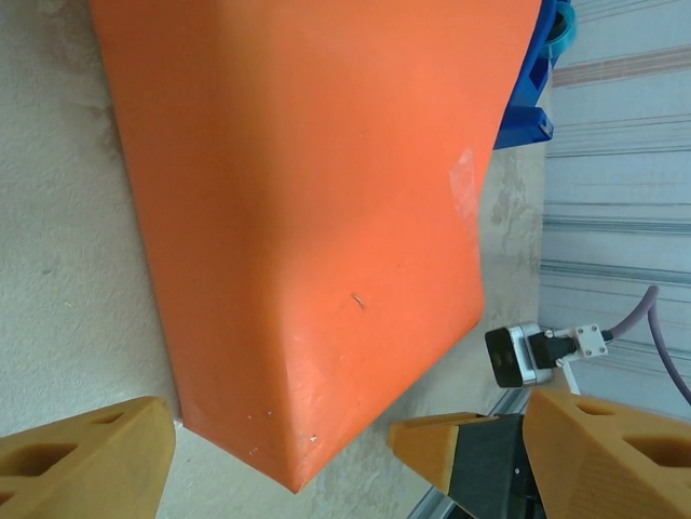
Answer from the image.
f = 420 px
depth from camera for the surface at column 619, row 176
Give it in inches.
24.2in
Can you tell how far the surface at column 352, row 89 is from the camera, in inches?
4.9in
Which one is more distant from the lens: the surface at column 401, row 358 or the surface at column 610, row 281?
the surface at column 610, row 281
